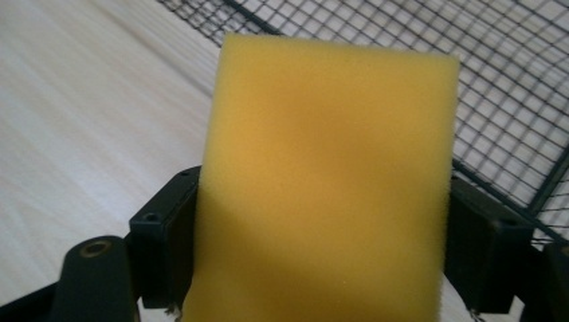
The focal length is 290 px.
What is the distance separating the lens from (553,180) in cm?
20.2

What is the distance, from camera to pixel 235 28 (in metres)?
0.232

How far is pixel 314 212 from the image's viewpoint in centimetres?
7.8

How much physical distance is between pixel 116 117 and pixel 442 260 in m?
0.229

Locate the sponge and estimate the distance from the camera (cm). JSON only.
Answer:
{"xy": [329, 181], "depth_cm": 7.8}

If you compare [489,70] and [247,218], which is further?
[489,70]

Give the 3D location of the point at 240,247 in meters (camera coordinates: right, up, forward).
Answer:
(-0.012, -0.023, 0.078)

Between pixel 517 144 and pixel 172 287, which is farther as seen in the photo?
pixel 517 144

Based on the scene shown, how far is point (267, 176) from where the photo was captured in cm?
7.9

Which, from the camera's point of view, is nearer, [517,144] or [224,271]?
[224,271]

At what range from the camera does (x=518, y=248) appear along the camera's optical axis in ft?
0.209

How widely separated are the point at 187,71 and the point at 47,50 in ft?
0.381

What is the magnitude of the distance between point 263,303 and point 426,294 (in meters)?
0.043

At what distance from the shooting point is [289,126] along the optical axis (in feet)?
0.262

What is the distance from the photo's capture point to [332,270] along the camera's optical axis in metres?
0.076

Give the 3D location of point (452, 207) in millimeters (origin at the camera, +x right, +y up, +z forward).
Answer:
(45, -13, 78)

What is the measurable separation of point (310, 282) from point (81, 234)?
0.648 ft

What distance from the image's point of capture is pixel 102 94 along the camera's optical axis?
0.224m
